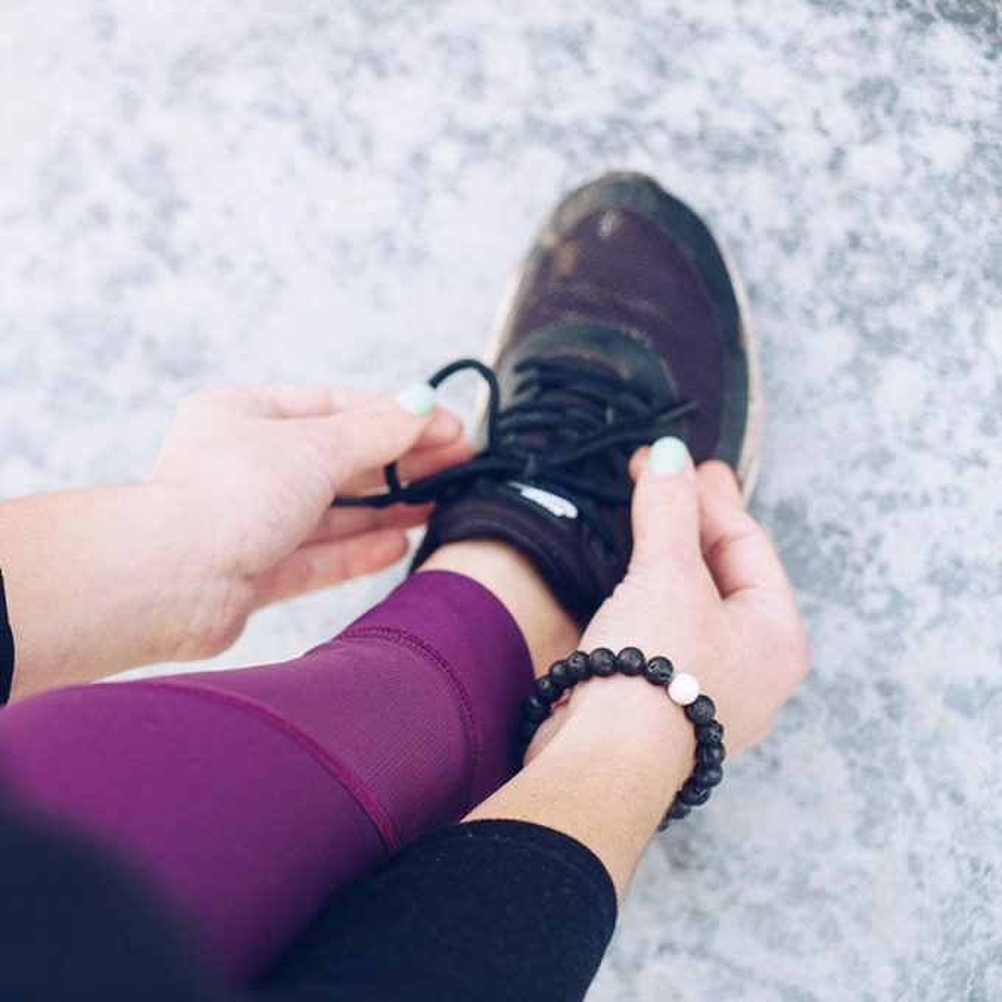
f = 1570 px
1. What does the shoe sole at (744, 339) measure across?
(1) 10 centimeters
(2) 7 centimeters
1
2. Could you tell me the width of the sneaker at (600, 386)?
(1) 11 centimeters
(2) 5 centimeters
1
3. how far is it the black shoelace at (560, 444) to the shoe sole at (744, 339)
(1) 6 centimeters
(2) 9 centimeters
2
